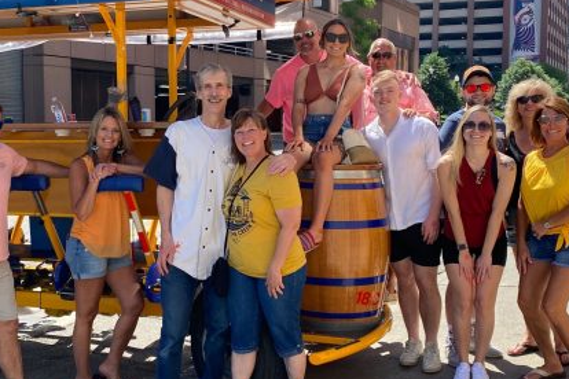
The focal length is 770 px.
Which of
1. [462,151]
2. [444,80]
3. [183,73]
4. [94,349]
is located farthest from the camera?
[444,80]

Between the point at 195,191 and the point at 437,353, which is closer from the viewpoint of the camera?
the point at 195,191

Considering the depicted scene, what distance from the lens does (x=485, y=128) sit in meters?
4.43

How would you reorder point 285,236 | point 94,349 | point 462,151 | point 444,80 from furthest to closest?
point 444,80 > point 94,349 > point 462,151 > point 285,236

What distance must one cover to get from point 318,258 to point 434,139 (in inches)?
41.7

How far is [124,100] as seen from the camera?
15.9ft

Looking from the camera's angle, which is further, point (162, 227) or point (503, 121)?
point (503, 121)

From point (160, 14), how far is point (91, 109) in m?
24.1

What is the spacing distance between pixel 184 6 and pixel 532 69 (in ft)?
245

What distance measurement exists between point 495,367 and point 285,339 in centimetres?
177

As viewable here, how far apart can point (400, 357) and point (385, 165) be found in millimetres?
1300

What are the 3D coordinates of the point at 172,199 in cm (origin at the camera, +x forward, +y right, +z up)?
(393, -58, -5)

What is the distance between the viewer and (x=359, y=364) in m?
5.06

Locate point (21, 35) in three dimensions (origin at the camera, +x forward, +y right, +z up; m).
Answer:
(6.72, -2.34, 1.37)

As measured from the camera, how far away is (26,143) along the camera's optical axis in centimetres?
524

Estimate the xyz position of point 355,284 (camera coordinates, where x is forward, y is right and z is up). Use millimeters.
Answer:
(4314, 389, -528)

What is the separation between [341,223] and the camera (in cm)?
425

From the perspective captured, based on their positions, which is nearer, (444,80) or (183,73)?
(183,73)

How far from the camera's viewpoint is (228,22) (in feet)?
19.7

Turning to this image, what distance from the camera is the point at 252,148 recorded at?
3784 mm

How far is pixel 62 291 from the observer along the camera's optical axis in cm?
494

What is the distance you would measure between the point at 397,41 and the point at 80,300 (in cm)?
6951

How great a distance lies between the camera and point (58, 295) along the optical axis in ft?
16.3
